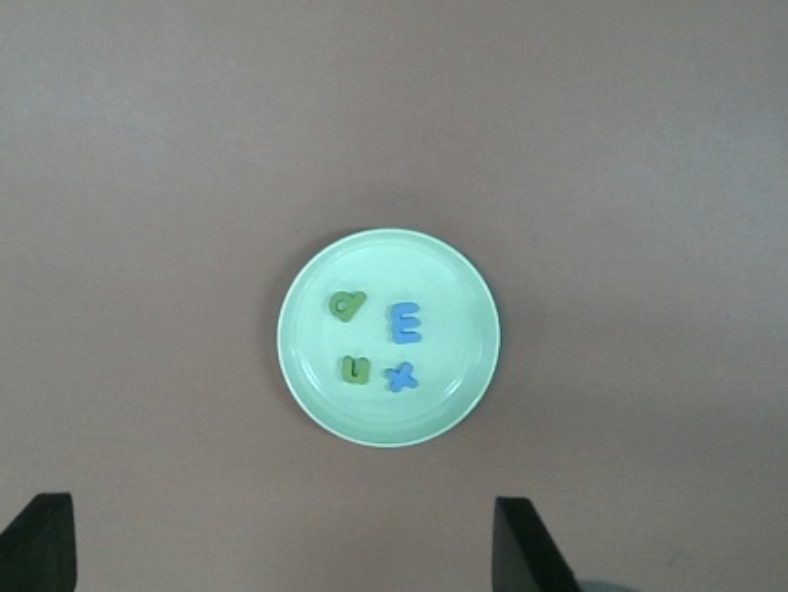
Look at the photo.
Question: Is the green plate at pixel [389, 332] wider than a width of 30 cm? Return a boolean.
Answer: false

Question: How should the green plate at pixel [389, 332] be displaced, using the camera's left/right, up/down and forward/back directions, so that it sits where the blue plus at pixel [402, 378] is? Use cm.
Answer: right by 1.2 cm / down by 4.2 cm / back by 0.1 cm

